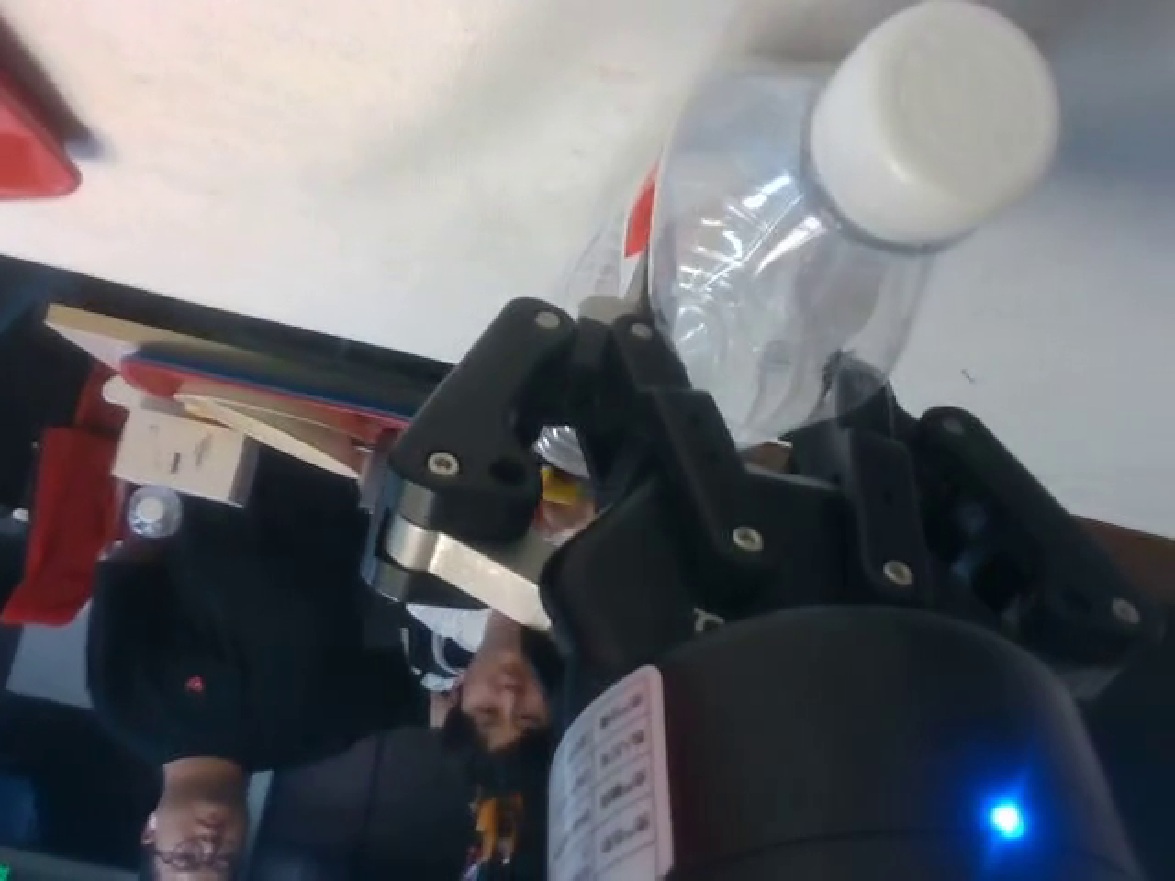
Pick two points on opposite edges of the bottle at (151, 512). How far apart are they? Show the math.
True span ≈ 7.6 cm
Opposite edges: (127, 512), (180, 512)
Span in the image = 180 − 127 = 53 px
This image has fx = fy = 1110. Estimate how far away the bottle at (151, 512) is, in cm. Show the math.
Depth = focal length × true span ÷ span in the image = 1110 × 7.6 ÷ 53 = 159.2 cm
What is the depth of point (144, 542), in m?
1.755
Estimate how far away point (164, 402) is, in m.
1.458
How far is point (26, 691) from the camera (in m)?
3.458
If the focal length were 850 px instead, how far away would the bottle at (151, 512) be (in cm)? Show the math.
Depth = focal length × true span ÷ span in the image = 850 × 7.6 ÷ 53 = 121.9 cm
